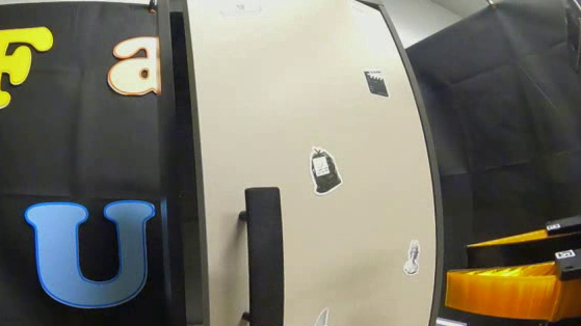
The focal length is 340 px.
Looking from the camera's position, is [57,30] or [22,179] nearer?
[22,179]

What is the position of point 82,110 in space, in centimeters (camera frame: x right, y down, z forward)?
(-52.5, -16.5, 72.7)

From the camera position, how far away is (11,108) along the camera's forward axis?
2.019ft

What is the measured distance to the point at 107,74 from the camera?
2.607 ft

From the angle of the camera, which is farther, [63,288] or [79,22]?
[79,22]

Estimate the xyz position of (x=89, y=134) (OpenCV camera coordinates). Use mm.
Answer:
(-497, -89, 722)

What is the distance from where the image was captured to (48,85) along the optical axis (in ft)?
2.256

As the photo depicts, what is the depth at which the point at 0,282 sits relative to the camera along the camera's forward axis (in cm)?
51.5

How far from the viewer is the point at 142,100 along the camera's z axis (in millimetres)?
830

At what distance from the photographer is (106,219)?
0.692 meters

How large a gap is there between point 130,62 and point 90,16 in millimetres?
253

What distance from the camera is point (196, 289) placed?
0.323 m

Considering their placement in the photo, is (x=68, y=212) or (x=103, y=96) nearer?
(x=68, y=212)

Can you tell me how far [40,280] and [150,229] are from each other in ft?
1.042

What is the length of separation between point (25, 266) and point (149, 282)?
1.038 feet

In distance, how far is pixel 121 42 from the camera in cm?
84.8

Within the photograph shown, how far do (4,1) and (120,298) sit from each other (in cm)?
118.6

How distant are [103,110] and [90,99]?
0.053m

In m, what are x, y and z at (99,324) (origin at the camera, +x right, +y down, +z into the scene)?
(-0.432, 0.460, 0.624)

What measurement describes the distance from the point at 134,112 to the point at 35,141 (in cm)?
28.1

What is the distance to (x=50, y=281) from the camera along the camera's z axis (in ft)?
1.907
